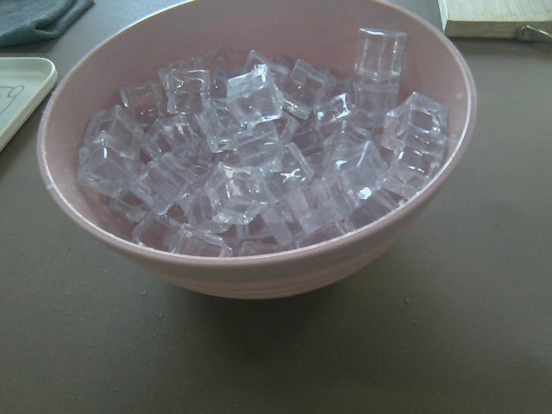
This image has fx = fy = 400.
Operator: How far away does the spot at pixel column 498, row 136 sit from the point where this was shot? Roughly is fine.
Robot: 29 cm.
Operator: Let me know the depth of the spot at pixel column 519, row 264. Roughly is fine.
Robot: 23 cm.
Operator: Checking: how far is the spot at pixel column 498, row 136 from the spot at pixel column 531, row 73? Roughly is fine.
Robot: 9 cm.
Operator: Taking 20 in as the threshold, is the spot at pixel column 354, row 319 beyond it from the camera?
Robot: No.
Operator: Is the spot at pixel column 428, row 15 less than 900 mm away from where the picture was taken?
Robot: Yes.
